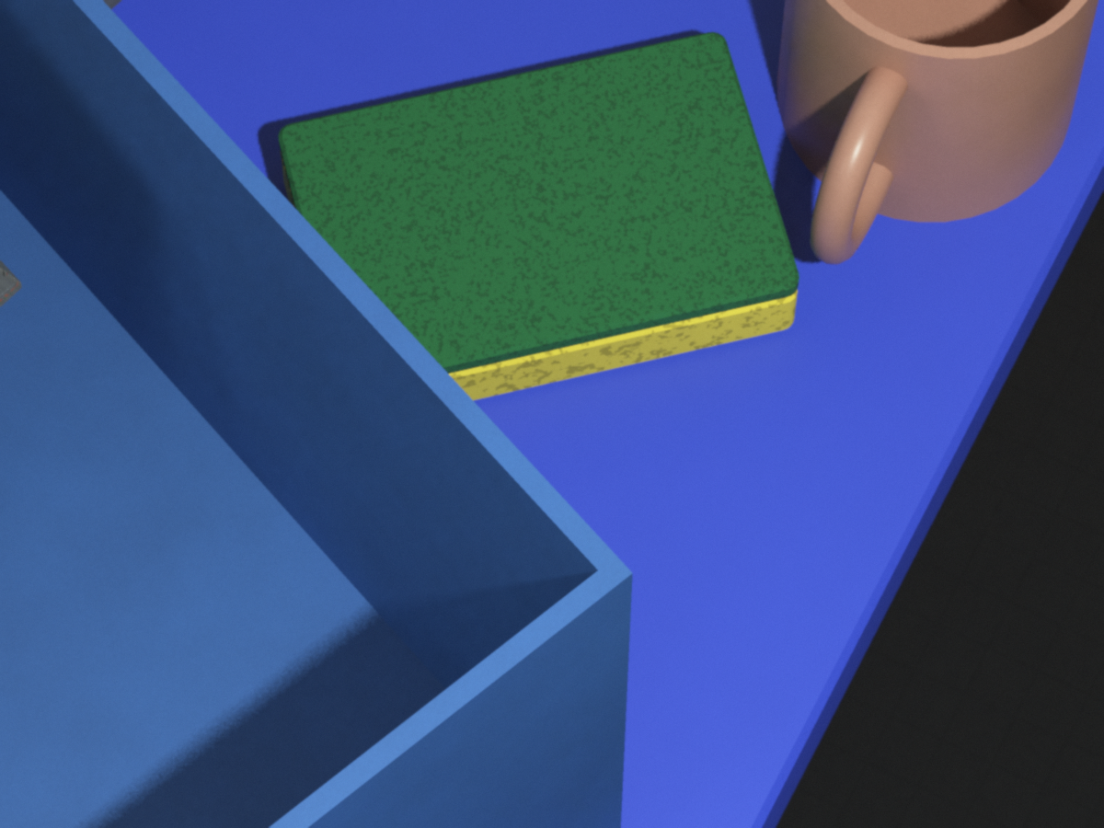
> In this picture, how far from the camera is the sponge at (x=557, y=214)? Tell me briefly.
About 99.7 cm from the camera.
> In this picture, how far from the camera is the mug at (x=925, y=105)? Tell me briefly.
About 97.2 cm from the camera.
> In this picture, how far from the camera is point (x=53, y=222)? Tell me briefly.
About 99.8 cm from the camera.
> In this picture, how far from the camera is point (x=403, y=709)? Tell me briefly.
About 96.6 cm from the camera.
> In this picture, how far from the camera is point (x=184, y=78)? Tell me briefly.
About 104.2 cm from the camera.
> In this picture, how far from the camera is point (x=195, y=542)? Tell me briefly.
About 98.4 cm from the camera.
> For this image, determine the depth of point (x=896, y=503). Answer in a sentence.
That's 99.2 cm.
